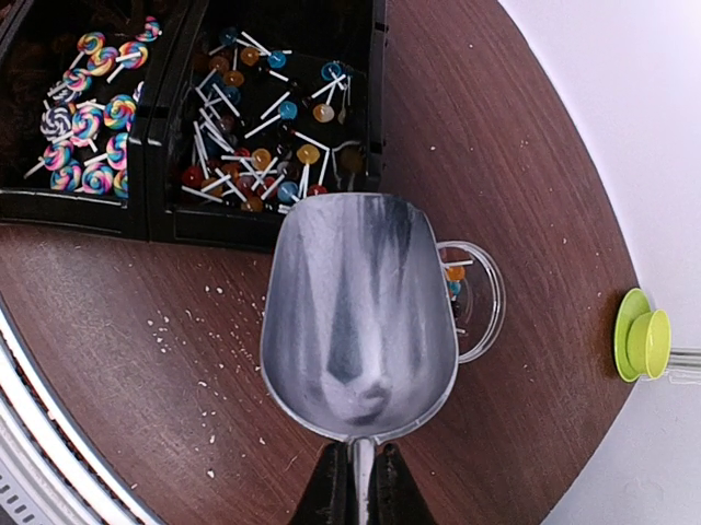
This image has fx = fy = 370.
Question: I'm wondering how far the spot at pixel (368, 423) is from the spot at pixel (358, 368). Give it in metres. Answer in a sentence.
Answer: The direct distance between the spot at pixel (358, 368) and the spot at pixel (368, 423) works out to 0.020 meters.

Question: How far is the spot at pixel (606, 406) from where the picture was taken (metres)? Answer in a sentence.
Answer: The spot at pixel (606, 406) appears at a camera distance of 0.460 meters.

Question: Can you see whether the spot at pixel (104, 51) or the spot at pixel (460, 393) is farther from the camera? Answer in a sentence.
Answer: Between the spot at pixel (104, 51) and the spot at pixel (460, 393), the greater distance from the camera belongs to the spot at pixel (460, 393).

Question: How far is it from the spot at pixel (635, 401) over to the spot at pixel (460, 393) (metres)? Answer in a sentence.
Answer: The real-world distance between the spot at pixel (635, 401) and the spot at pixel (460, 393) is approximately 0.438 meters.

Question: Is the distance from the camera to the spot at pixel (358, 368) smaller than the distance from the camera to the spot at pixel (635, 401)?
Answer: yes

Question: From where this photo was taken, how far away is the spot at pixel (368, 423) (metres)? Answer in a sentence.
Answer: The distance between the lens and the spot at pixel (368, 423) is 0.090 meters.

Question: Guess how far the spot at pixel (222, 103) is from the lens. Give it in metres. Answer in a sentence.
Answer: The depth of the spot at pixel (222, 103) is 0.242 meters.

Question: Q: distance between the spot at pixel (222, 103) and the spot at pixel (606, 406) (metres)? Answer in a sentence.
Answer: Measured in 3D, the distance from the spot at pixel (222, 103) to the spot at pixel (606, 406) is 0.636 meters.

